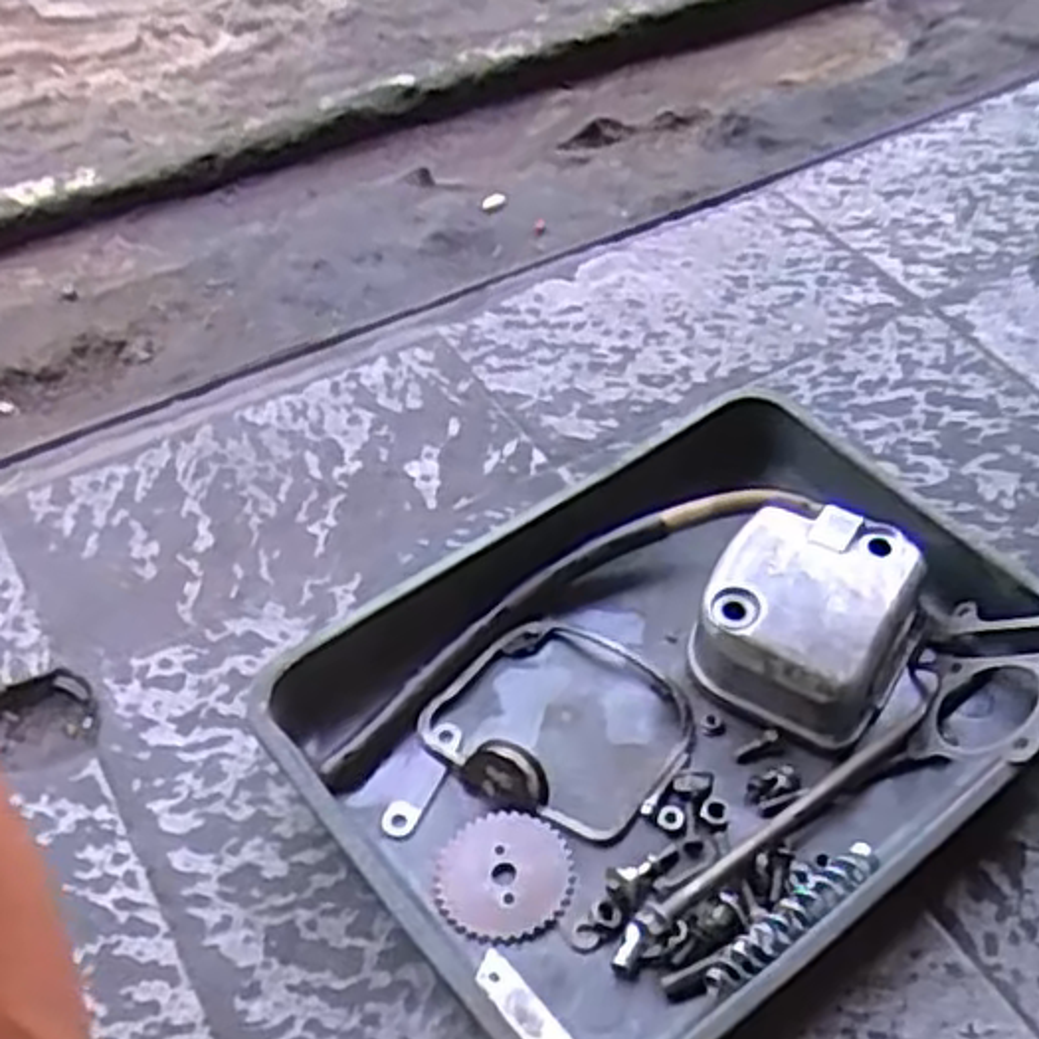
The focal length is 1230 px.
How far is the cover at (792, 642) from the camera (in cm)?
64.2
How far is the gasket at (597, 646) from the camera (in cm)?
62.9
